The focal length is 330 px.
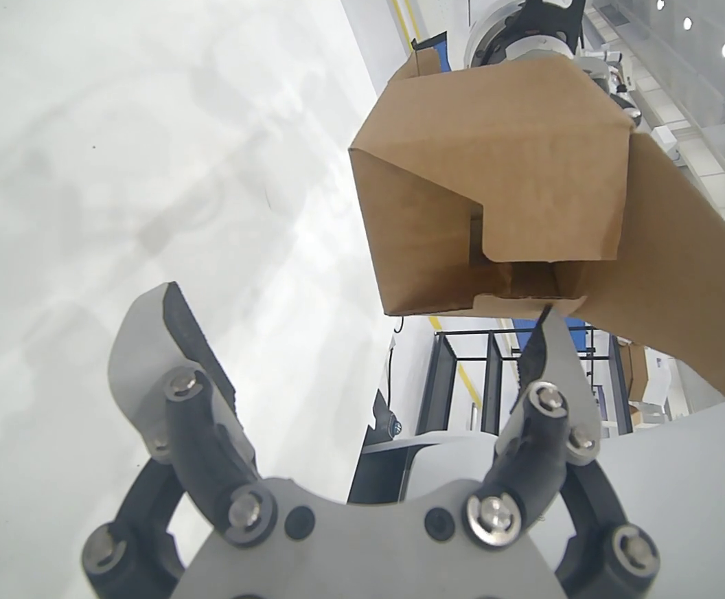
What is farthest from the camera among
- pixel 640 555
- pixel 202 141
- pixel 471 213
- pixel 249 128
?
pixel 249 128

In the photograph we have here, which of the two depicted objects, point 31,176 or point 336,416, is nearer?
point 31,176

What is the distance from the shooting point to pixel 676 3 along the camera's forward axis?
372.4 cm

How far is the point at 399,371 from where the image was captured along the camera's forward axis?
184.5cm

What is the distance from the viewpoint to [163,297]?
0.300 ft

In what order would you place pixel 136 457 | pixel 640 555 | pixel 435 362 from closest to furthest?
pixel 640 555 < pixel 136 457 < pixel 435 362

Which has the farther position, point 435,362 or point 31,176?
point 435,362

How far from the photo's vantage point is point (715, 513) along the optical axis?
26.3 centimetres

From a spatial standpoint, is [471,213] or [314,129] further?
[314,129]

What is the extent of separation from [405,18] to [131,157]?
2.94m

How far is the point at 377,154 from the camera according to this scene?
0.321ft

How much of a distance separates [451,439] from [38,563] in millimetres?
566

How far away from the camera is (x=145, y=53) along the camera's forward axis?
214mm

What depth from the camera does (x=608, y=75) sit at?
0.522ft

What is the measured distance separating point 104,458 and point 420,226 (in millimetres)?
215

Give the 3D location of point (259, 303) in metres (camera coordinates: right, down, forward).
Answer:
(-0.091, 0.003, 0.295)

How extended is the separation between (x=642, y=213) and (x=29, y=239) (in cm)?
25.7

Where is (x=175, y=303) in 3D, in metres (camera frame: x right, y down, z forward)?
(-0.053, 0.001, 0.094)

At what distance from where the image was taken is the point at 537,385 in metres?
0.09

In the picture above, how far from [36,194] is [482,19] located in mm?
301

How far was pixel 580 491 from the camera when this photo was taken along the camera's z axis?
7.3cm

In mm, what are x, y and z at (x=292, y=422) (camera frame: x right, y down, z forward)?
(-67, 118, 321)

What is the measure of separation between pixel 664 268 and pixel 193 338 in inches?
5.05
